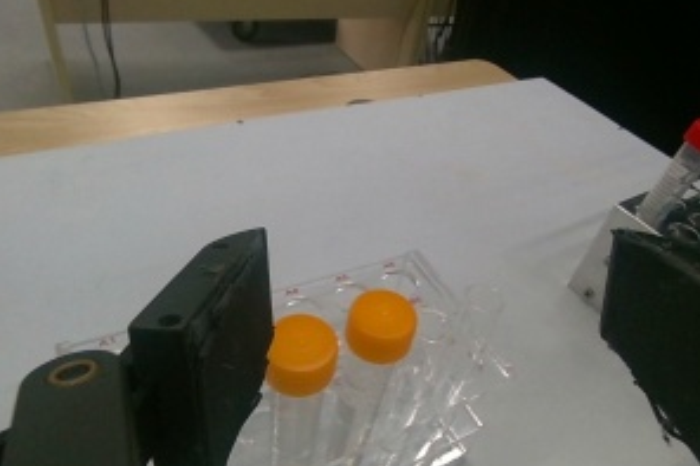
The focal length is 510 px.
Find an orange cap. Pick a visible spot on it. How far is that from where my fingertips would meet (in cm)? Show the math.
Where the fingertips would meet: pixel (432, 284), depth ~ 11.2 cm
Orange cap: pixel (303, 344), depth ~ 13.8 cm
Ahead = object depth - fingertip depth = 13.8 - 11.2 = 2.6 cm
Right of the fingertips ~ -3.2 cm
Down from the fingertips ~ 1.8 cm
Straight-line distance = sqrt(ahead**2 + right**2 + down**2) = sqrt(2.6**2 + (-3.2)**2 + 1.8**2) = 4.5 cm
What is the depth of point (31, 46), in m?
1.897
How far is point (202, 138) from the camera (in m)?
0.416
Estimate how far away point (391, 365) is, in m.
0.153
